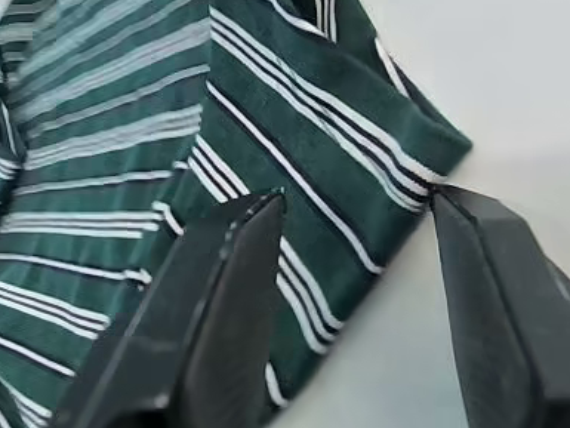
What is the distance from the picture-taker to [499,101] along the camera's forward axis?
9.3cm

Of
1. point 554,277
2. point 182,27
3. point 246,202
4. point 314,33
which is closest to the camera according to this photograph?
point 554,277

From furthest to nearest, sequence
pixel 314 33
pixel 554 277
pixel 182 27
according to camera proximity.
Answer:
pixel 182 27
pixel 314 33
pixel 554 277

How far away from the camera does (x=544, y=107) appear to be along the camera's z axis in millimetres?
88

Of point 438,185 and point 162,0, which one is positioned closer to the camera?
point 438,185

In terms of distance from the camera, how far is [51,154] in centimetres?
28.6

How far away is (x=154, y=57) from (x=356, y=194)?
141 mm

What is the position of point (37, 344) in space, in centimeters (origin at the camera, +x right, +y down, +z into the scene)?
(-11.3, 6.0, 23.0)

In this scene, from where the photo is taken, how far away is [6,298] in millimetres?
272

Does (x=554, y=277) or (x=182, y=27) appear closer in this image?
(x=554, y=277)

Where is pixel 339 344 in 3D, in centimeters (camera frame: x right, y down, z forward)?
(1.4, 3.3, 11.4)

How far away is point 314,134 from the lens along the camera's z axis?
12.2 centimetres

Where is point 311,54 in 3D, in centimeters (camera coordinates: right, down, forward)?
(0.8, -4.6, 12.6)

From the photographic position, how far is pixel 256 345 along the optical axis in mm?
80

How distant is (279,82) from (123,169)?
0.361 ft

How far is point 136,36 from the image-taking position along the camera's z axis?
0.227 m

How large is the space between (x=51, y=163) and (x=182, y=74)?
13.6 cm

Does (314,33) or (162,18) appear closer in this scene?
(314,33)

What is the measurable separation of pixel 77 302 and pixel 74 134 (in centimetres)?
10.1

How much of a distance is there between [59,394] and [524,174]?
0.200 metres

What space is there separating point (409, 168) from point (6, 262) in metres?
0.268

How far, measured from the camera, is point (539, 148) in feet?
0.285

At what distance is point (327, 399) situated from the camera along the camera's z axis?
0.112 m
